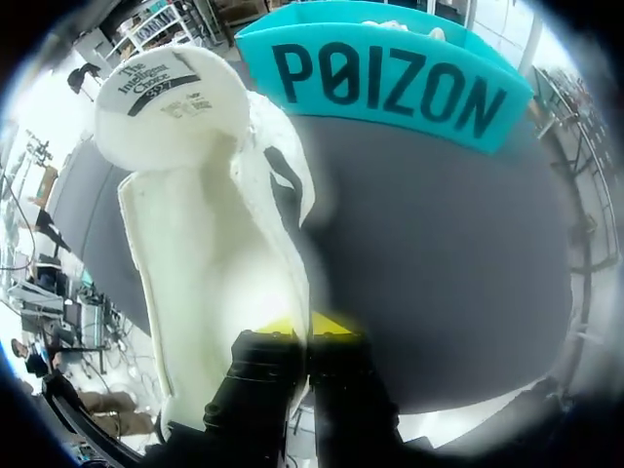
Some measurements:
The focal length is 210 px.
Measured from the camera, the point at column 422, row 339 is 0.18 m away.
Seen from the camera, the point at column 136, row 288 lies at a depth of 0.26 m.
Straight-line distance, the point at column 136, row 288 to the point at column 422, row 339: 0.43 m.
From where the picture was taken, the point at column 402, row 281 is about 0.20 m away.
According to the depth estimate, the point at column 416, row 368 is 0.17 m from the camera.
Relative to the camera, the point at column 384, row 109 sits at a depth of 0.23 m.
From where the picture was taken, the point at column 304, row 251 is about 0.23 m away.
